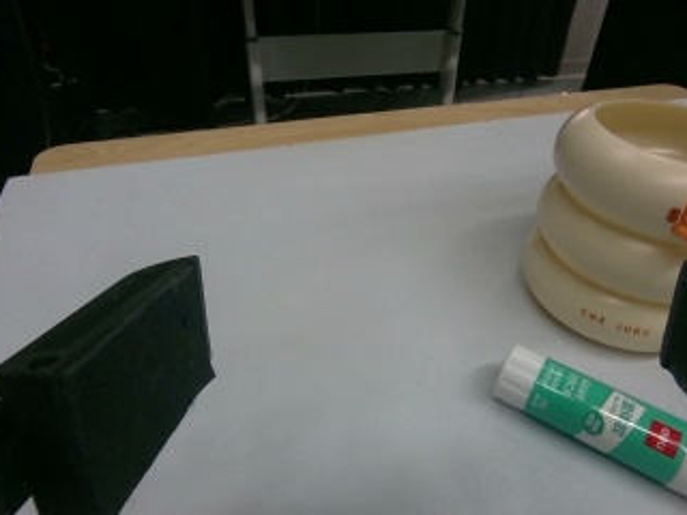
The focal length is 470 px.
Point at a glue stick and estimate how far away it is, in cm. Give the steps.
Location: (679, 453)
Edge pixels: (619, 459), (647, 406)
Size in the image = √((647 - 619)² + (459 - 406)²) = 60 px
True size ≈ 2.3 cm
Depth = focal length × true size / size in the image = 470 × 2.3 / 60 = 18.0 cm
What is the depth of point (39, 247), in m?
0.269
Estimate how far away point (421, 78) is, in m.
2.183
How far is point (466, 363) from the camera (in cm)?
22.2
